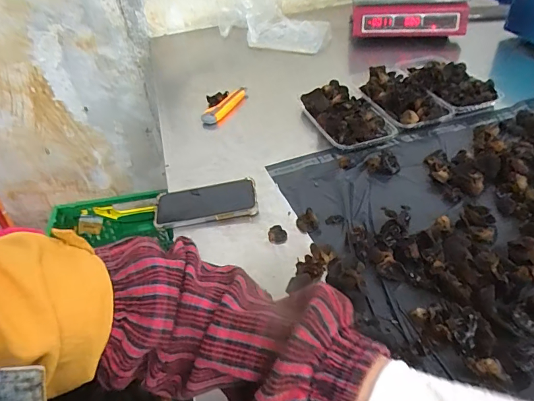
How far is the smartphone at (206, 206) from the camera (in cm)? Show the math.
Edge pixels: (154, 213), (256, 197)
Actual size across the line of sight ≈ 16.9 cm
Apparent size = √((256 − 154)² + (213 − 197)²) = 103 px
Focal length ≈ 400 px
Distance from the camera = focal length × actual size / apparent size = 400 × 16.9 / 103 = 65.6 cm
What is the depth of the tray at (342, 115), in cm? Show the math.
Edge pixels: (316, 87), (376, 144)
Actual size across the line of sight ≈ 16.6 cm
Apparent size = √((376 − 316)² + (144 − 87)²) = 83 px
Distance from the camera = focal length × actual size / apparent size = 400 × 16.6 / 83 = 80.0 cm
